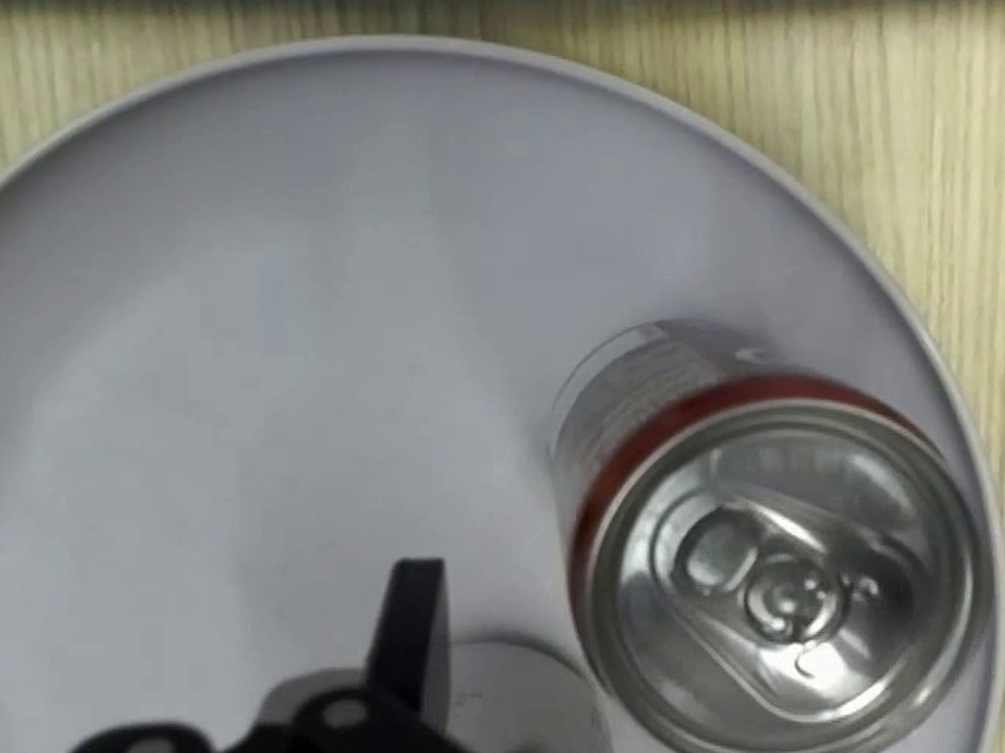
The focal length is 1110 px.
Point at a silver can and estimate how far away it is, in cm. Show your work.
Position in the image: (766, 517)
Endpoints: (569, 570), (972, 517)
Size in pixels = sqrt((972 - 569)^2 + (570 - 517)^2) = 406 px
Real size: about 5.3 cm
Depth = focal length * real size / size in pixels = 1110 * 5.3 / 406 = 14.5 cm
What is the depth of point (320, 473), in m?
0.25
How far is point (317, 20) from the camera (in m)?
0.23
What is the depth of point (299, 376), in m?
0.24
